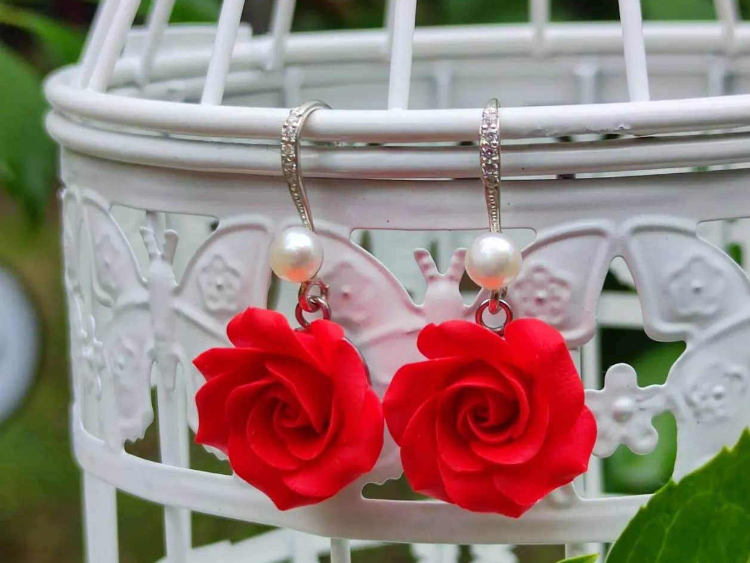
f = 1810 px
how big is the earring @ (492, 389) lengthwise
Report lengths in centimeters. 4.5 cm.
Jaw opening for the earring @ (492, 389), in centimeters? 2.1 cm.
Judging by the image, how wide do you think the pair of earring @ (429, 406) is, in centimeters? 4.4 cm.
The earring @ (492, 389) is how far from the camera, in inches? 7.8 in.
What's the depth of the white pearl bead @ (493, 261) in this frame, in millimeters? 199 mm.
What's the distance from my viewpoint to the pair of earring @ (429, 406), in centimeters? 19.9 cm.
